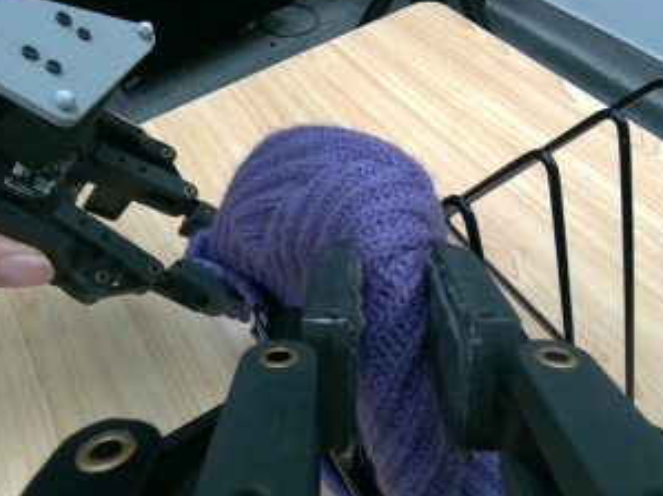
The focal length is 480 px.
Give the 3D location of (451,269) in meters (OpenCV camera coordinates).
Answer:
(0.023, 0.004, 0.090)

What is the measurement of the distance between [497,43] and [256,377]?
0.492m

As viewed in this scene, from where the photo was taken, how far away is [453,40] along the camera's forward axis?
1.568ft

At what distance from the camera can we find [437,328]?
8.7 centimetres

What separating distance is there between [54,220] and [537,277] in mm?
278

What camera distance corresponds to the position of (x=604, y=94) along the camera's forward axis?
4.211ft

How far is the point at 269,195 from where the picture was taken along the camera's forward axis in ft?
0.525

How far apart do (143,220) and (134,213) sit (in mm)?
11

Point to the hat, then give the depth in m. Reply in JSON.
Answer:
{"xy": [324, 207], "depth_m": 0.129}

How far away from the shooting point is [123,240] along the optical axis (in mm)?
206

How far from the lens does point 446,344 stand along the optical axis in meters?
0.082

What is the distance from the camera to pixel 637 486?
4.5cm

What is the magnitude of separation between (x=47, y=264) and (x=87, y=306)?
167 mm

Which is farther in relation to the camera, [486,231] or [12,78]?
[486,231]

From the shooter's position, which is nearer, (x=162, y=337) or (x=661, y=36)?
(x=162, y=337)

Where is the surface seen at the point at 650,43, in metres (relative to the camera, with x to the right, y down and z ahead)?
(0.833, -0.535, 1.218)

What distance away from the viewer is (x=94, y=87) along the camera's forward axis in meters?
0.159

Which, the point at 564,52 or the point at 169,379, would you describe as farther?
the point at 564,52
